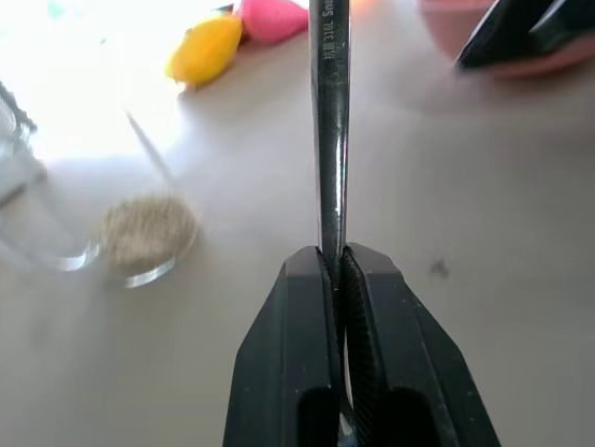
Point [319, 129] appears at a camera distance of 4 in.
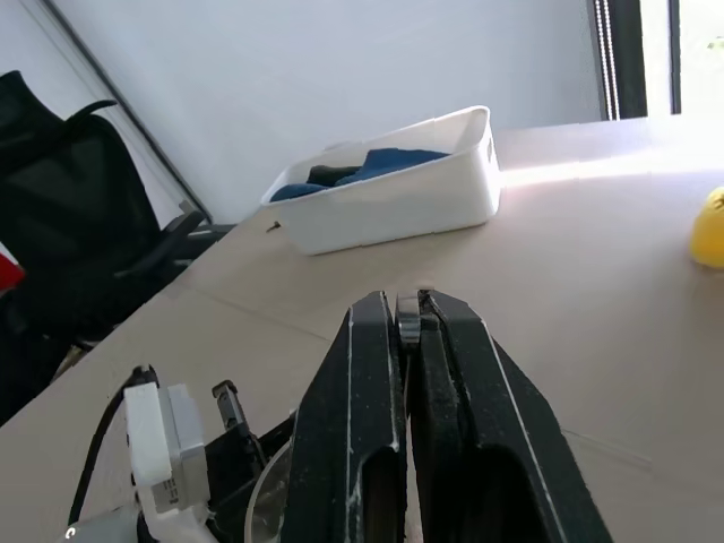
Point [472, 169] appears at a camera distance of 16 in.
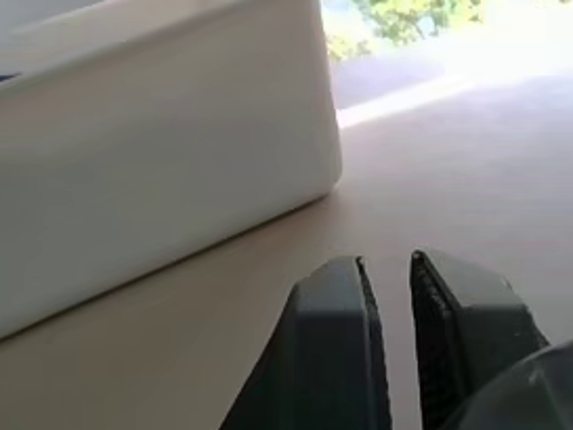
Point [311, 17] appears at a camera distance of 11 in.
